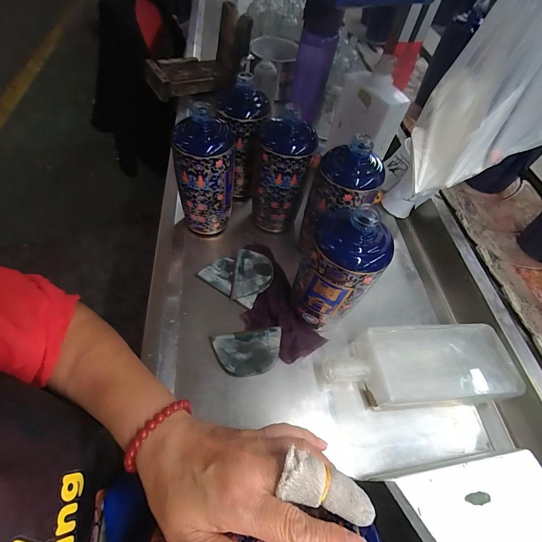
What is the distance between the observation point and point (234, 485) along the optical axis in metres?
0.184

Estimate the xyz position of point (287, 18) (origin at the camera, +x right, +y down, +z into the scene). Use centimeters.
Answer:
(4.0, -68.8, 82.3)

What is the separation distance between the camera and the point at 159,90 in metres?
0.677

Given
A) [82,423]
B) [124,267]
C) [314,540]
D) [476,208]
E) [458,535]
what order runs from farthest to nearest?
[124,267] > [476,208] > [458,535] > [82,423] > [314,540]

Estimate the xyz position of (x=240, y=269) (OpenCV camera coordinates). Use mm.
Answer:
(-48, -2, 440)

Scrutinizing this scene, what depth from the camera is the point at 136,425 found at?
221 mm

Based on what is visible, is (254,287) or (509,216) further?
(509,216)

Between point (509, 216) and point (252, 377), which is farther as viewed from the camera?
point (509, 216)

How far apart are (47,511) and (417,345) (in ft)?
1.271

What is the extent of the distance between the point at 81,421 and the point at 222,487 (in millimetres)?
151

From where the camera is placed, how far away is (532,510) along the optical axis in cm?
29.5

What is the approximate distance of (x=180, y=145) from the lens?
1.229 ft

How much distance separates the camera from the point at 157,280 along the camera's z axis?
0.429m

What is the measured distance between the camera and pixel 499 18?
0.276 m

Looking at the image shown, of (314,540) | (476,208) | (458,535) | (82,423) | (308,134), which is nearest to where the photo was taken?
(314,540)

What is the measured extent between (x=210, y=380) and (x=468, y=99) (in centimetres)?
41.2

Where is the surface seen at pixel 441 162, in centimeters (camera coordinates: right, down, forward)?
(18.8, -12.1, 34.9)

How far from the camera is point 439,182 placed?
36.9 cm

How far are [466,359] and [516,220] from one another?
33.9 centimetres

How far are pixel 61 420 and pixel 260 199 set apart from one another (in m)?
0.357

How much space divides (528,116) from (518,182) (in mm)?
297

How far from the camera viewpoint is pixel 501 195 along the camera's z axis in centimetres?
58.5

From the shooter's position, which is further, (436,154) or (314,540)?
(436,154)
